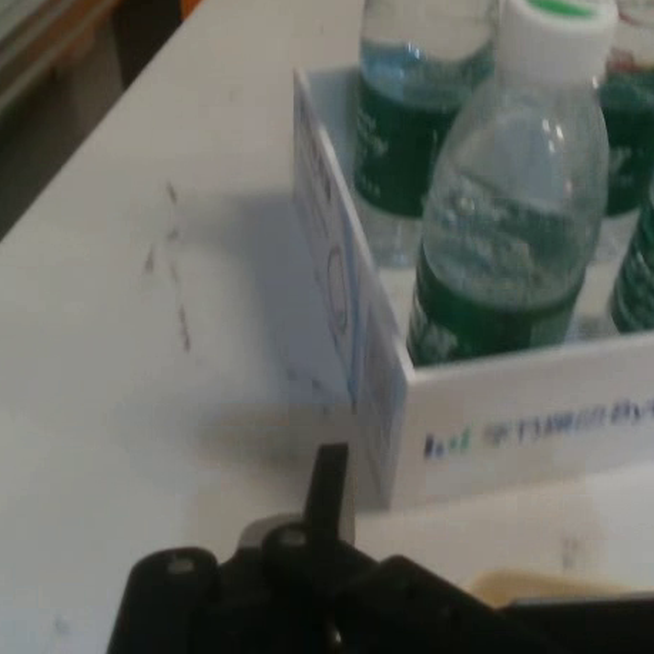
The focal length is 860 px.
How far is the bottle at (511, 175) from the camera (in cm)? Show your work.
Physical size ≈ 5.3 cm
Edges: (441, 158), (606, 199)
Size in the image = √((606 − 441)² + (199 − 158)²) = 170 px
Depth = focal length × physical size / size in the image = 860 × 5.3 / 170 = 26.8 cm
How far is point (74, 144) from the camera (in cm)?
96.2
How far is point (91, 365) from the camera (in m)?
0.379
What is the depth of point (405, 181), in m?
0.397
